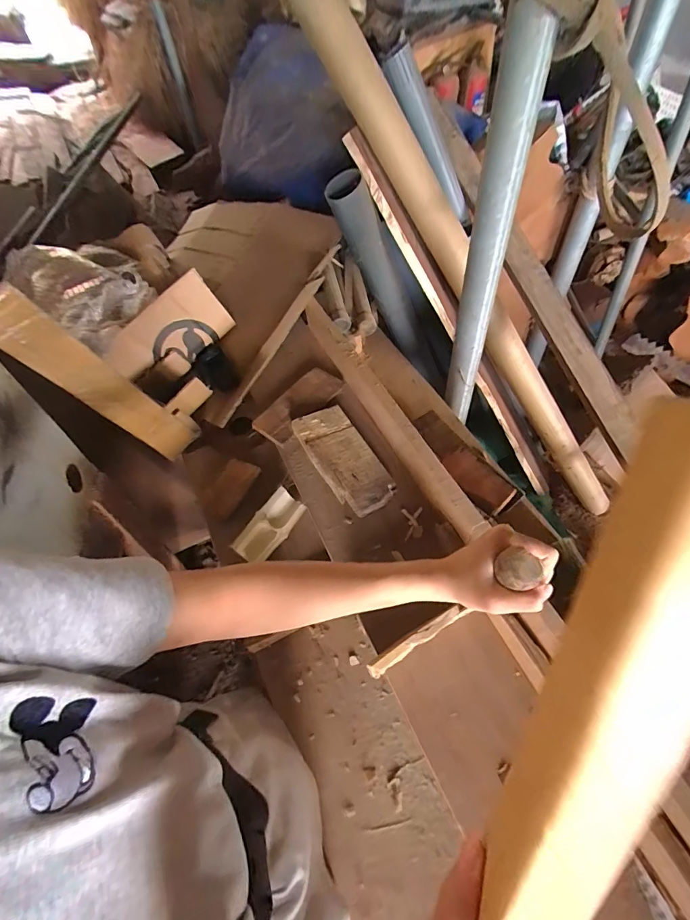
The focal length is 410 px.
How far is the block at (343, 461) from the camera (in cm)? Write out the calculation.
Edges: (310, 413), (379, 509)
Real span ≈ 20.3 cm
Span in pixels = √((379 − 310)² + (509 − 413)²) = 118 px
Depth = focal length × real span / span in pixels = 410 × 20.3 / 118 = 70.5 cm
